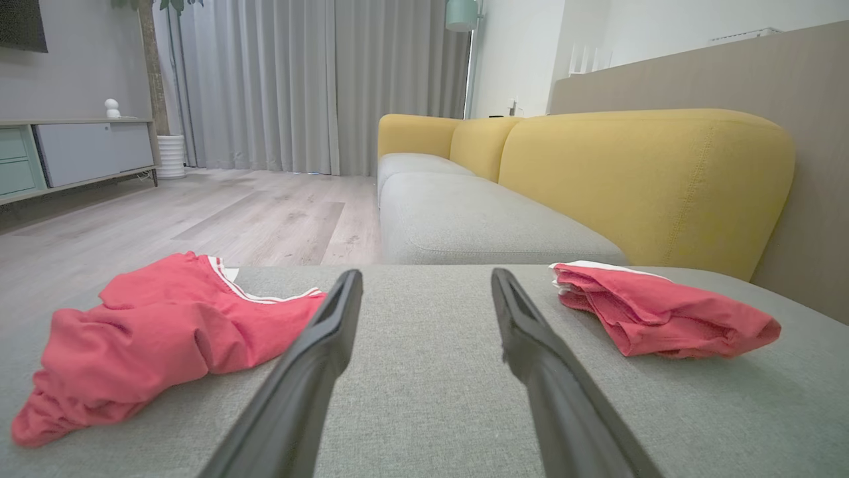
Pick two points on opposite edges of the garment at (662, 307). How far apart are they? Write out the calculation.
Actual size ~ 7.3 cm
Edge pixels: (652, 353), (669, 280)
Size in the image = sqrt((669 - 652)**2 + (353 - 280)**2) = 75 px
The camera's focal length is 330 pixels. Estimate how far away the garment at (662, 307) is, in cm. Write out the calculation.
Depth = focal length * actual size / size in the image = 330 * 7.3 / 75 = 32.1 cm
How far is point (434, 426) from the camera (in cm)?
22.4
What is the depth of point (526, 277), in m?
0.469
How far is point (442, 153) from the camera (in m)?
2.860
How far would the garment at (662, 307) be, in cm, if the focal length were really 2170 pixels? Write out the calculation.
Depth = focal length * actual size / size in the image = 2170 * 7.3 / 75 = 211.2 cm
